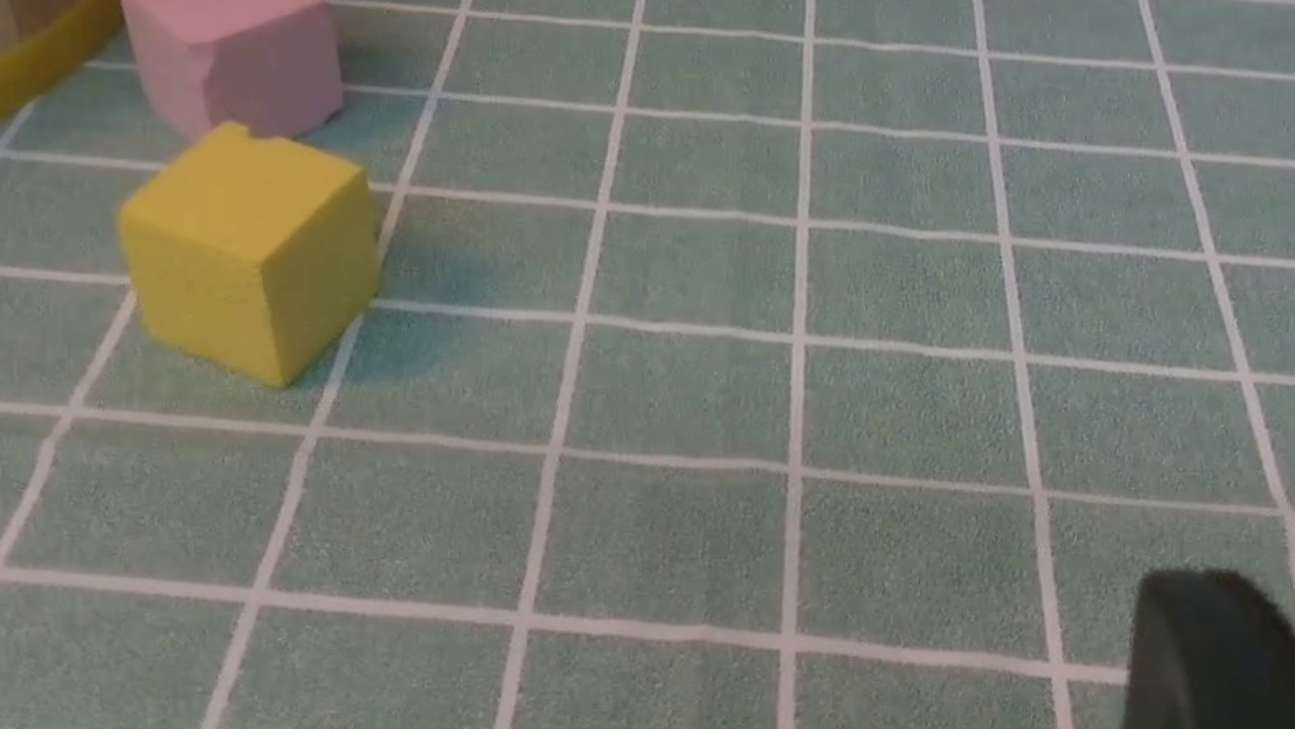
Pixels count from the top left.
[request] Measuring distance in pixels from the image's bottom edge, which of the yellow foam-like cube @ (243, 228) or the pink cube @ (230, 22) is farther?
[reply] the pink cube
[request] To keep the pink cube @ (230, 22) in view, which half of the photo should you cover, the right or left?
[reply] right
